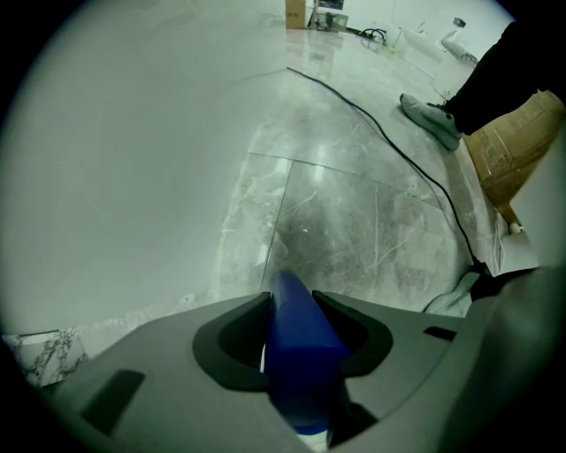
Query: Measure how far the spot at pixel (312, 287) and the grey marble floor at (354, 221) are from each other. A rough figure will do. Spell it out.
Result: Six inches
Query: What's the camera's distance to the spot at pixel (270, 179)? A rough figure will do. Spell it out.
Result: Ten inches
Query: If I drew a straight line from the spot at pixel (226, 264) to the spot at pixel (330, 282), how long would it be? A rough figure will do. Spell it out.
Result: Seven inches
Query: What depth would a depth sensor at the camera report for the grey marble floor at (354, 221)? A rough figure will do. Spell it out.
Result: Nine inches
Query: At what distance from the camera does the spot at pixel (377, 246) appear? A rough figure will do. Spell it out.
Result: Nine inches
